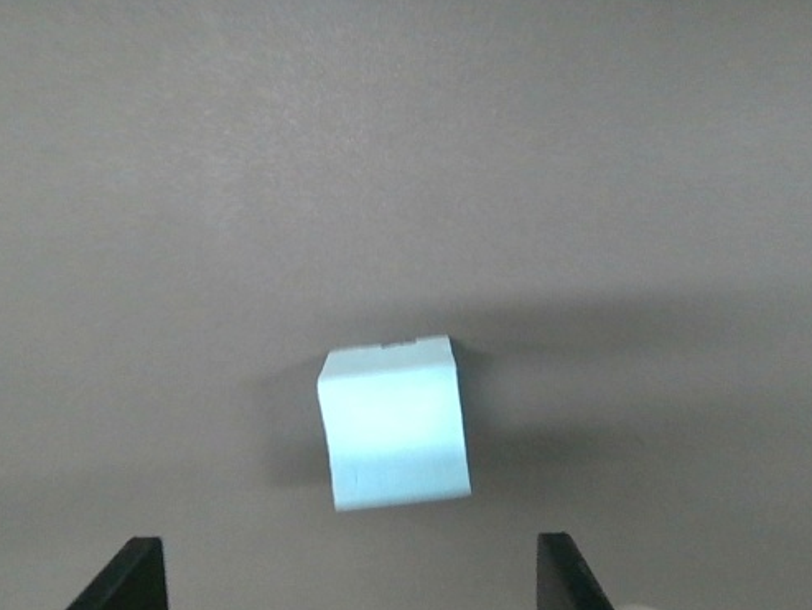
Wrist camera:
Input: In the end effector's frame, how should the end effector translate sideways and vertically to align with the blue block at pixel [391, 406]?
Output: Right 0.9 cm, up 2.2 cm.
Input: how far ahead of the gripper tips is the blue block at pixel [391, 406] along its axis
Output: 11.2 cm.
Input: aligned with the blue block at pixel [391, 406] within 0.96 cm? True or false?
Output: false
